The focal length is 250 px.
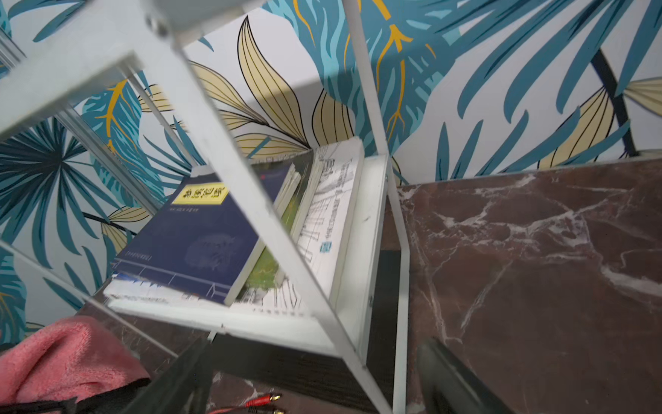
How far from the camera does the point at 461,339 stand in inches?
11.87

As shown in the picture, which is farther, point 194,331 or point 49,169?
point 49,169

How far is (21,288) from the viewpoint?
523 mm

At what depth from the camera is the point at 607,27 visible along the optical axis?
0.337 m

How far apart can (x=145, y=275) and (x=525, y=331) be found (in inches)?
15.39

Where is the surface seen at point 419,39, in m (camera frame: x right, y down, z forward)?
(0.129, -0.231, 0.382)

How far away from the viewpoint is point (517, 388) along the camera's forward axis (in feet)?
0.852

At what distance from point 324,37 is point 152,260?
38.3 cm

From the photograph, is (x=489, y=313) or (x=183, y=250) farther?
(x=489, y=313)

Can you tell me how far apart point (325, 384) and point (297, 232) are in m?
0.199

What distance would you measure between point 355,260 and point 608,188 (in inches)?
16.08

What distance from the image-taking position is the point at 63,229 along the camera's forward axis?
59.6 centimetres

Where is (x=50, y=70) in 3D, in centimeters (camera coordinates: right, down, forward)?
(-8.2, -3.7, 6.8)

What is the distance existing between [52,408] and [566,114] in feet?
2.387

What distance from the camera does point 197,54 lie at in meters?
0.461

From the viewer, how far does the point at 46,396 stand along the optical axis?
23.8cm

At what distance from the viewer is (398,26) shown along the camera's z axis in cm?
37.7

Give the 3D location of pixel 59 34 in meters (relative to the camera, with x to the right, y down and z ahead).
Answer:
(-0.070, -0.042, 0.060)

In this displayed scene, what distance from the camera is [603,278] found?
0.304 metres

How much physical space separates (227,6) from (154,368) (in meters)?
0.509

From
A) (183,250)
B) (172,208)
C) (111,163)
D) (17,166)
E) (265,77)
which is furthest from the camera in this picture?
(111,163)

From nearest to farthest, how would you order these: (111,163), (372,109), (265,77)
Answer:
(372,109) → (265,77) → (111,163)

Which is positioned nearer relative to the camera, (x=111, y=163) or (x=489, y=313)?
(x=489, y=313)
